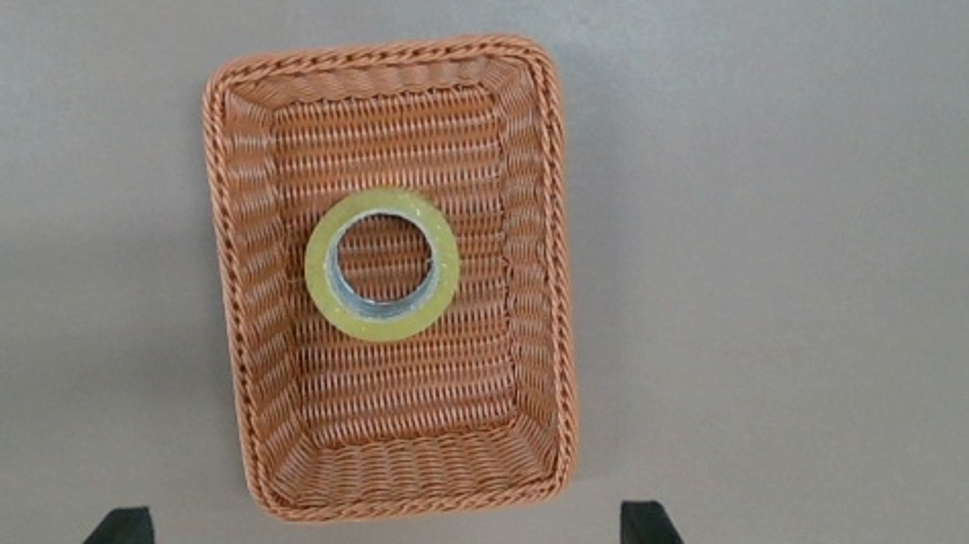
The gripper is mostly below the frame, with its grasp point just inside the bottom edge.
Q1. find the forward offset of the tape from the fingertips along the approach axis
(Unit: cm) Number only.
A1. 40.8

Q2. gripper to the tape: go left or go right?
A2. left

